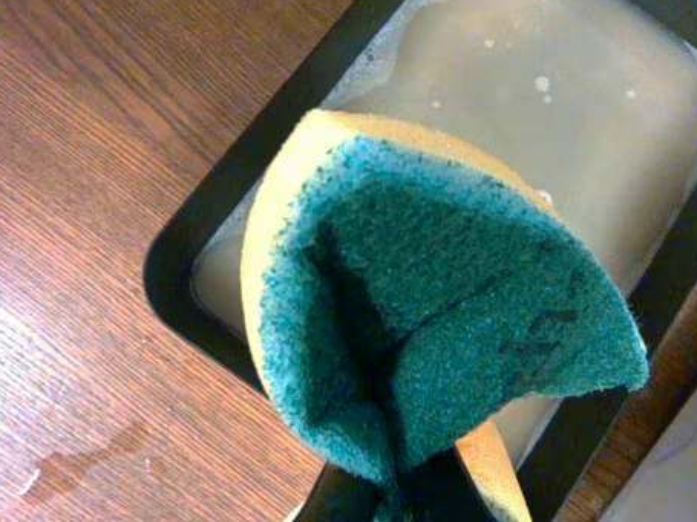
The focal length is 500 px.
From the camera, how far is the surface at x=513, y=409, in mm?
Roughly 226 mm.

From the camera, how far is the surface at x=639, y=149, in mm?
Roughly 241 mm.

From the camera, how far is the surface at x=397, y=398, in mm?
Roughly 75 mm.

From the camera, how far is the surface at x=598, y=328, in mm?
Roughly 71 mm.

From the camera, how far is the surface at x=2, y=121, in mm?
Roughly 244 mm.

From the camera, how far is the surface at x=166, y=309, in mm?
Roughly 198 mm.

